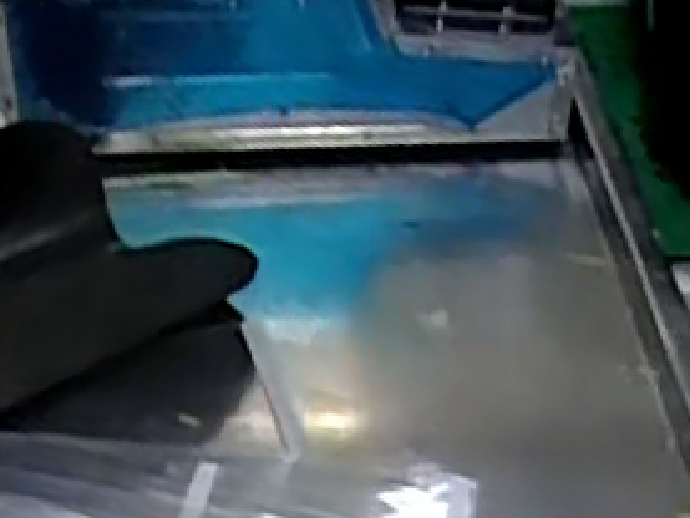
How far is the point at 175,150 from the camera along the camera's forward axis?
41.46 inches

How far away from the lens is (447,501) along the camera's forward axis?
80.7 centimetres

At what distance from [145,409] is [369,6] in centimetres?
33.4

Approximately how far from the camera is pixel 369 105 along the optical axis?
1073mm

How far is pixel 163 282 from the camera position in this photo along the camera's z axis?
894 mm

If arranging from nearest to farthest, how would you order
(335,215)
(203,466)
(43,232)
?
(203,466)
(43,232)
(335,215)

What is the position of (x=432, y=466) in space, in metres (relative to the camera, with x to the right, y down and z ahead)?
(0.049, 0.119, 0.834)

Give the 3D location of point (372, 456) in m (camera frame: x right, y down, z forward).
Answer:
(0.015, 0.114, 0.842)

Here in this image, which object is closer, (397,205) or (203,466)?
(203,466)

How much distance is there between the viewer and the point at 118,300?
89.2cm

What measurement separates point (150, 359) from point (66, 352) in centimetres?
5.5

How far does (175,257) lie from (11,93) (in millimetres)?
229

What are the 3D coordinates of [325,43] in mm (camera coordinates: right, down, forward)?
(-14, -154, 1023)

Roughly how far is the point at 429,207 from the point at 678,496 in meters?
0.317

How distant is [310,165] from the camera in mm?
1089

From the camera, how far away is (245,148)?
106.8 centimetres

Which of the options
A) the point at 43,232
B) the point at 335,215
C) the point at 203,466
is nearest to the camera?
the point at 203,466

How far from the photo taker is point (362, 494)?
81.5 centimetres

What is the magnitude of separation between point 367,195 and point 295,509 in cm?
33.5

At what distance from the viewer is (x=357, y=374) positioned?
1.041 meters

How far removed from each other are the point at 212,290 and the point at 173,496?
0.507ft

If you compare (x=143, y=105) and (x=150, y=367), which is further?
(x=143, y=105)

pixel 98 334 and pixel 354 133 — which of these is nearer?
pixel 98 334
